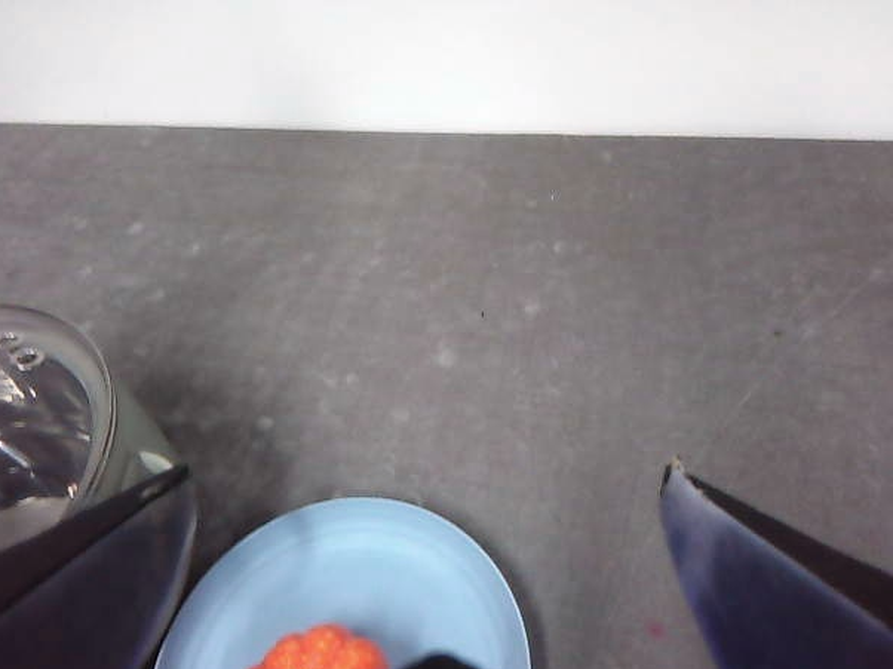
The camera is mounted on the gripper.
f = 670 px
With respect to the gripper tips, the lateral displacement of the blue plate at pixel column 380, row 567 is twenty-nine millimetres left.
The blue plate is at a depth of four hundred four millimetres.
